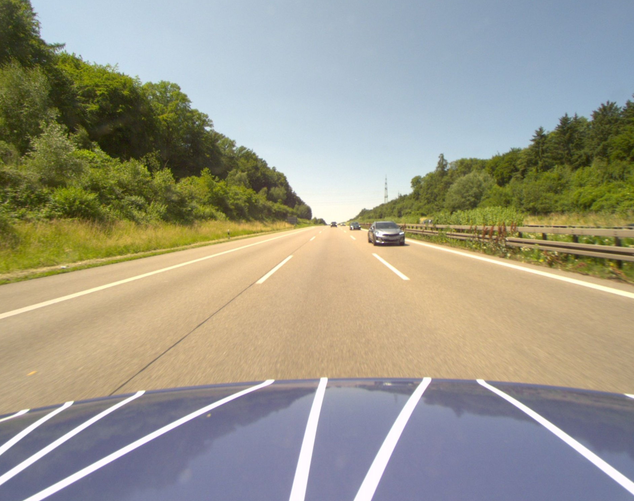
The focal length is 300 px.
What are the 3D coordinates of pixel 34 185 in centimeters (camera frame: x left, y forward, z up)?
(1584, 1728, 372)

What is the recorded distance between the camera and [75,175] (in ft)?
70.0

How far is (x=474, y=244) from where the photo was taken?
1420cm

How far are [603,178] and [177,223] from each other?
190 ft

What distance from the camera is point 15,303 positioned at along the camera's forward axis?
23.5ft

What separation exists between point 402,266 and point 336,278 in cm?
280

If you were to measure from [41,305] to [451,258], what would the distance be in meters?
12.5

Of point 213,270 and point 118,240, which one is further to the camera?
point 118,240

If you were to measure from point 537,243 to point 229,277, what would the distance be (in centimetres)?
1107

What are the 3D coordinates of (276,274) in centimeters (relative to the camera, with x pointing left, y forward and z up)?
(129, 982, -74)

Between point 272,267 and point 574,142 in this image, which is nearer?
point 272,267

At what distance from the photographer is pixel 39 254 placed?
43.8 feet

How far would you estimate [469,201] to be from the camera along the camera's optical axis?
75.7 m

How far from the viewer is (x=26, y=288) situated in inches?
348

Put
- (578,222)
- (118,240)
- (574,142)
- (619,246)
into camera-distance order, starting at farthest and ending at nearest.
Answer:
1. (574,142)
2. (578,222)
3. (118,240)
4. (619,246)

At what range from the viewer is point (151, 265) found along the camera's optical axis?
1299 centimetres

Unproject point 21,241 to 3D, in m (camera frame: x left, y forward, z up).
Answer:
(12.87, 13.65, 0.42)

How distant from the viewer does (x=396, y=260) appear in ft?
40.4

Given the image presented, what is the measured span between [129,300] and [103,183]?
2322cm

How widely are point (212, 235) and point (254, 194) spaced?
118 feet

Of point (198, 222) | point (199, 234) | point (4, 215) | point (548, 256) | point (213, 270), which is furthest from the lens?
point (198, 222)

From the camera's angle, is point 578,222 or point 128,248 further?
point 578,222

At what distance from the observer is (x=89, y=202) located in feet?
61.5
